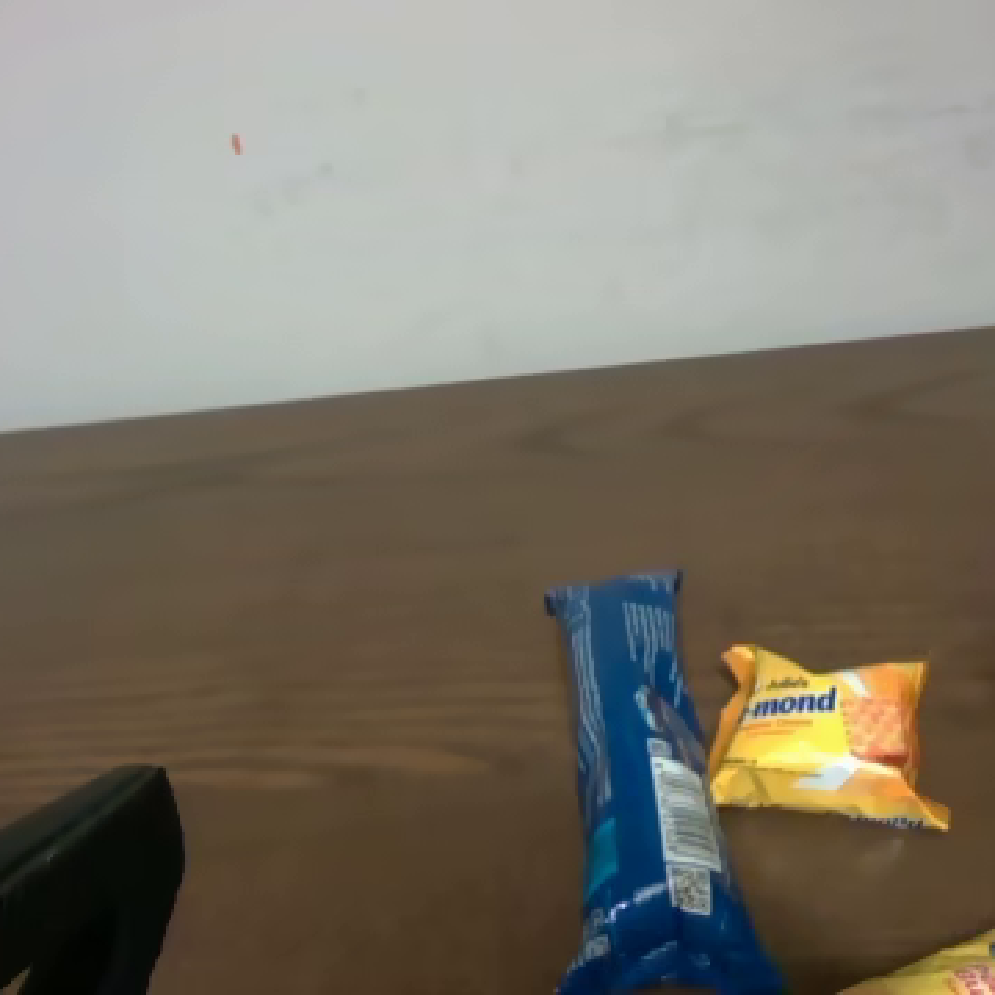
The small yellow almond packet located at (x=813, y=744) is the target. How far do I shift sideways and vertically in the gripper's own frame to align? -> Move 71 mm to the right and 118 mm down.
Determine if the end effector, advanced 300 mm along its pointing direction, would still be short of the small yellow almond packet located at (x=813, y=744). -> No
